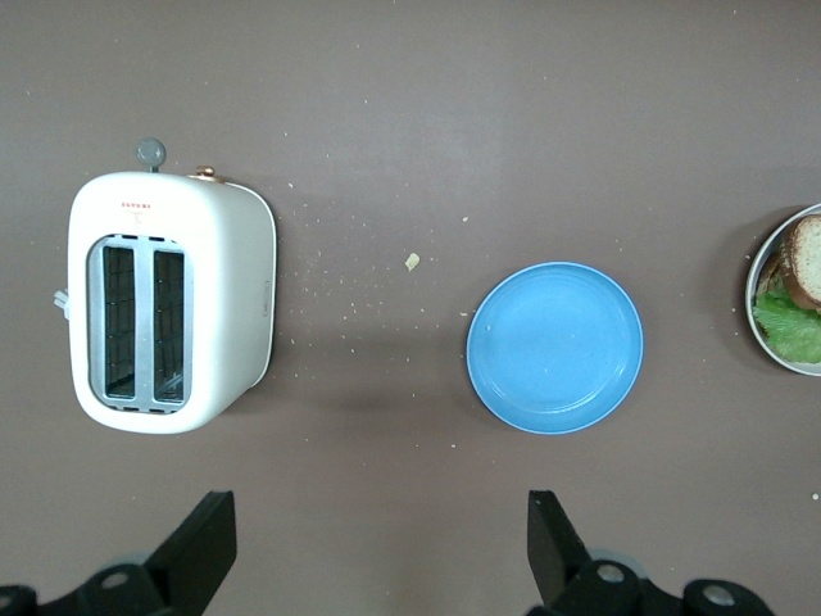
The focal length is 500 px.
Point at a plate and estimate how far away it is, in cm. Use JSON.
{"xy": [554, 336], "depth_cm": 56.7}
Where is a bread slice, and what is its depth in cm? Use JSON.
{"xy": [799, 253], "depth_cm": 50.4}
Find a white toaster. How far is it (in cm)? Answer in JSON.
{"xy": [169, 311], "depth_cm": 43.4}
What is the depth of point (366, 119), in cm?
53.2
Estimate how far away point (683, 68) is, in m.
0.525
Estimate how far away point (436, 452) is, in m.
0.597
